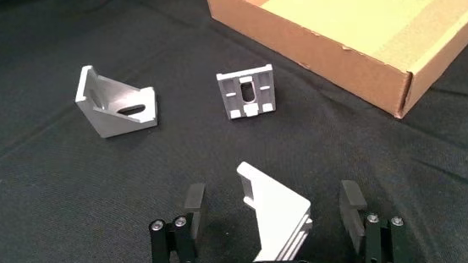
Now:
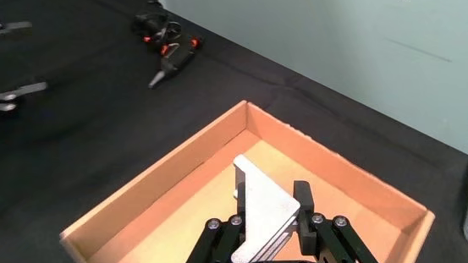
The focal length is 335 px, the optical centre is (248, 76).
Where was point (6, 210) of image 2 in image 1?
[147, 0]
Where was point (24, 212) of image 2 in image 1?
[161, 0]
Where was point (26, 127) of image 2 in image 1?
out of view
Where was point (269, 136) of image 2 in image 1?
out of view
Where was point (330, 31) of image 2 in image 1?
out of view
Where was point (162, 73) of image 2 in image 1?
out of view
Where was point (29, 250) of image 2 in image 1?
[172, 16]
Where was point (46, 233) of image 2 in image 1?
[182, 8]
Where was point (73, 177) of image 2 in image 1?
out of view
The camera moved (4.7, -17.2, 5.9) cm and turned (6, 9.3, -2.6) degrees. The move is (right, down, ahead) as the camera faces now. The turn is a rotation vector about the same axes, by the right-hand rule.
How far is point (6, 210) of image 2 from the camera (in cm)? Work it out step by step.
In image 1: (147, 0)
Lens distortion: small
With the camera's turn undone = (147, 0) rotated by (-6, -9.3, 2.6) degrees = (90, 27)
Disparity in y = 27 − 210 = -183 px
Pixels from centre = 27 − 76 = -49 px
Depth = (focal length × move down − pixels from centre × move ahead) ÷ disparity = (335 × (-17.2) − (-49) × 5.9) ÷ (-183) = (-5762 − (-289.1)) ÷ (-183) = -5472.9 ÷ (-183) = 29.9 cm
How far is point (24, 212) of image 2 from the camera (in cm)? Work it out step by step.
In image 1: (161, 0)
Lens distortion: small
With the camera's turn undone = (161, 0) rotated by (-6, -9.3, 2.6) degrees = (105, 28)
Disparity in y = 28 − 212 = -184 px
Pixels from centre = 28 − 76 = -48 px
Depth = (focal length × move down − pixels from centre × move ahead) ÷ disparity = (335 × (-17.2) − (-48) × 5.9) ÷ (-184) = (-5762 − (-283.2)) ÷ (-184) = -5478.8 ÷ (-184) = 29.8 cm
